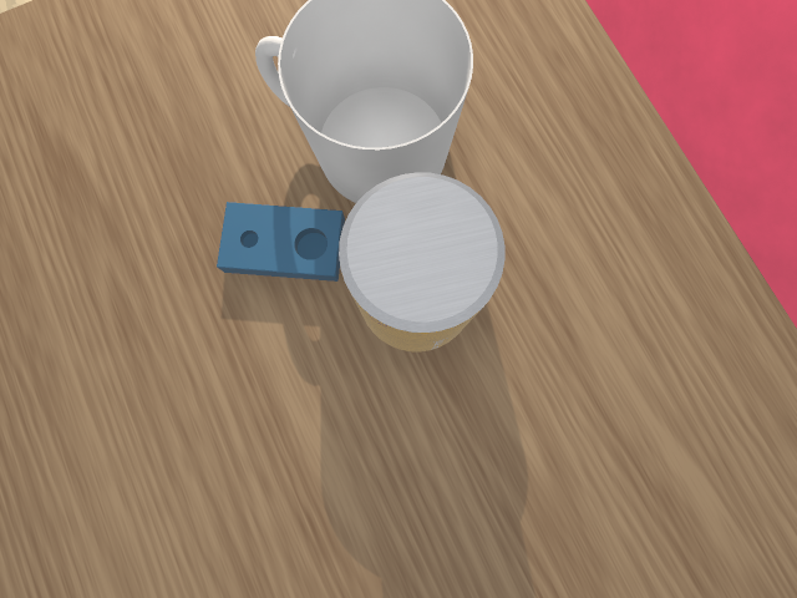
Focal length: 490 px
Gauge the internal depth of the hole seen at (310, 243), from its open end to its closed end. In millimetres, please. 10
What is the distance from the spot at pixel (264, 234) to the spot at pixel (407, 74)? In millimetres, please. 143
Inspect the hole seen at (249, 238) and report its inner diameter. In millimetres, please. 12
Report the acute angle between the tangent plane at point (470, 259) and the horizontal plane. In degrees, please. 0
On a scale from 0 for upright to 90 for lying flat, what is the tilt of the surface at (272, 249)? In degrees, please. 90
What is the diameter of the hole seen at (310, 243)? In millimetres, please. 21
